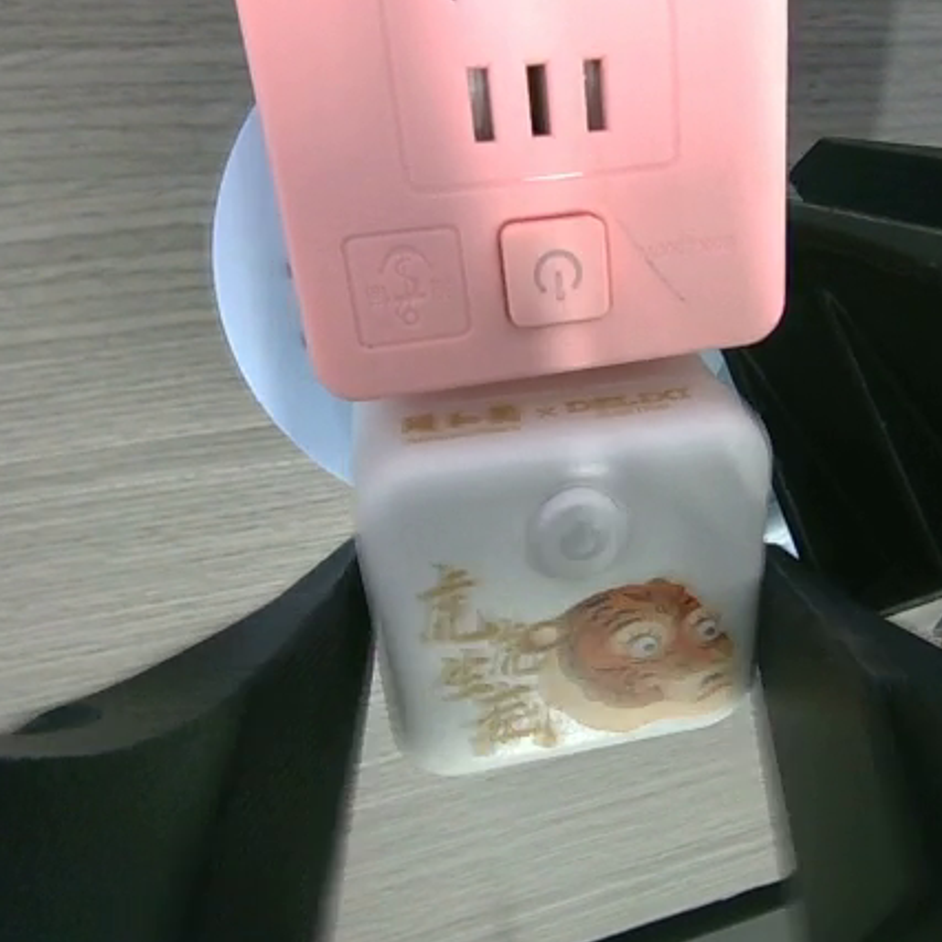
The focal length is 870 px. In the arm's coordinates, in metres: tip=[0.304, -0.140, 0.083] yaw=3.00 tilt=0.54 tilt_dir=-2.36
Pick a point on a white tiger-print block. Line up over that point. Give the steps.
White tiger-print block: at (561, 568)
Where the gripper would land: (573, 547)
Error right in the picture: about -0.012 m
Error up in the picture: about 0.019 m, after correcting for the viewing angle (in raw pixels, the point is below the landing spot)
Picture right, in the arm's axes = (cos(yaw), sin(yaw)) = (cos(3.00), sin(3.00)) = (-0.990, 0.141)
Picture up, in the arm's axes = (-sin(yaw), cos(yaw)) = (-0.141, -0.990)
Move = error right * picture right + error up * picture up = -0.012 * (-0.990, 0.141) + 0.019 * (-0.141, -0.990) = (0.009, -0.021) m
New position = tip + move = (0.304, -0.140) + (0.009, -0.021) = (0.313, -0.161) m
Distance to move = sqrt(0.009^2 + (-0.021)^2) = 0.023 m
Lined up before the move (within 0.02 m)? 0.023 >= 0.02, so no
